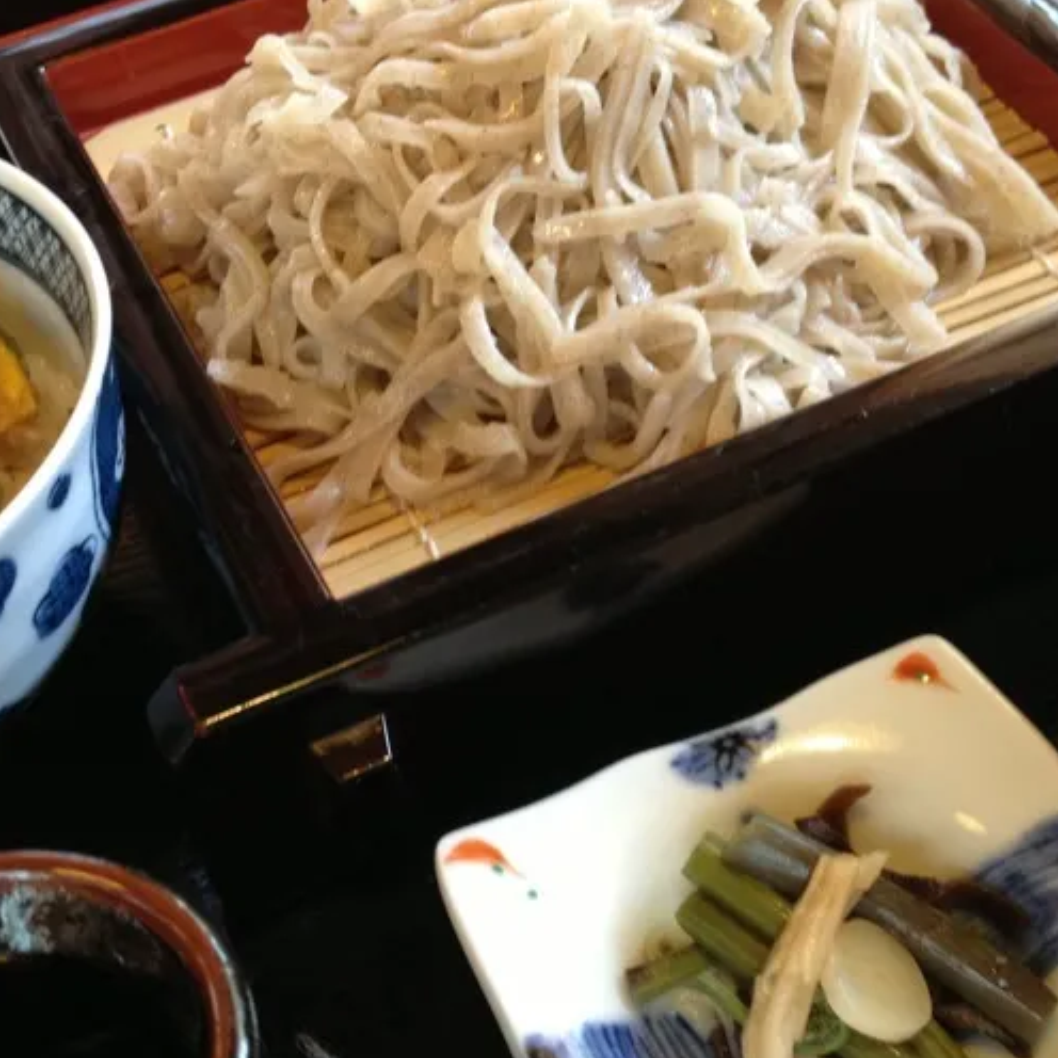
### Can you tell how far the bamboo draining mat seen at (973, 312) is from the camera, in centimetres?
47.8 centimetres.

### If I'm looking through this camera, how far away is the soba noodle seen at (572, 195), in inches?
18.2 inches.

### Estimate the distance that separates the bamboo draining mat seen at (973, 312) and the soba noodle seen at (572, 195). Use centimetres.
7.8 centimetres.

